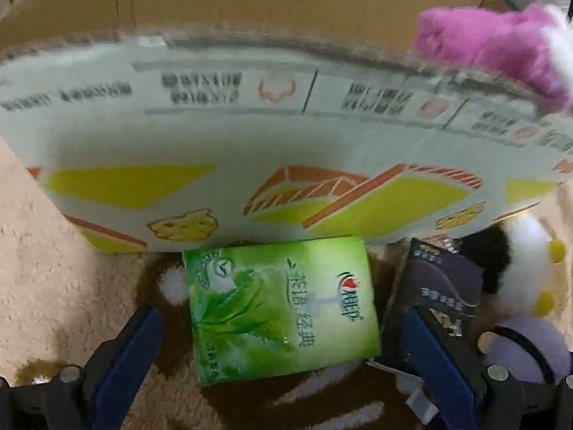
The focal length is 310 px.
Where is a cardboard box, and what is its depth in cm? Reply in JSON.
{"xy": [237, 134], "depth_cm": 7.1}
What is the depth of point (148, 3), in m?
0.141
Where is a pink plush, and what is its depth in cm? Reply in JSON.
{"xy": [504, 44], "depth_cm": 5.9}
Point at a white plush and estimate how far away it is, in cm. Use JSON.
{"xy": [524, 265], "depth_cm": 12.9}
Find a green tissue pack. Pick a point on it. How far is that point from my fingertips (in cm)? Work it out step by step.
Where the fingertips would meet: pixel (283, 302), depth ≈ 13.1 cm
Green tissue pack: pixel (282, 311), depth ≈ 11.1 cm
Forward = object depth − fingertip depth = 11.1 − 13.1 = -2.0 cm
Right of the fingertips ≈ 0.0 cm
Down from the fingertips ≈ -0.2 cm
Total distance = √(forward² + right² + down²) = √((-2.0)² + 0.0² + (-0.2)²) = 2.0 cm
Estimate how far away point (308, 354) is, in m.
0.108
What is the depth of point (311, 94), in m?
0.062
